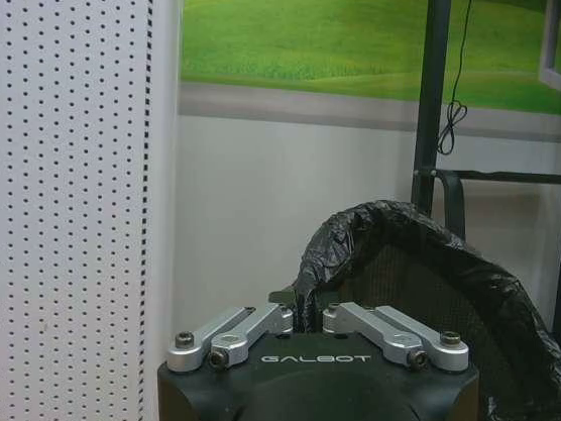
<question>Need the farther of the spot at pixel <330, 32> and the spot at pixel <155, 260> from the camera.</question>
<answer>spot at pixel <330, 32></answer>
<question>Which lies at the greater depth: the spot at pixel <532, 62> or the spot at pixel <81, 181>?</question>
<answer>spot at pixel <532, 62></answer>
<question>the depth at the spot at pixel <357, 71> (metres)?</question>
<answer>1.08</answer>
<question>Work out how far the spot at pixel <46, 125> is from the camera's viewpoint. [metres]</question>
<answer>0.48</answer>
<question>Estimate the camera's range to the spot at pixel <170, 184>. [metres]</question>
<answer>0.56</answer>
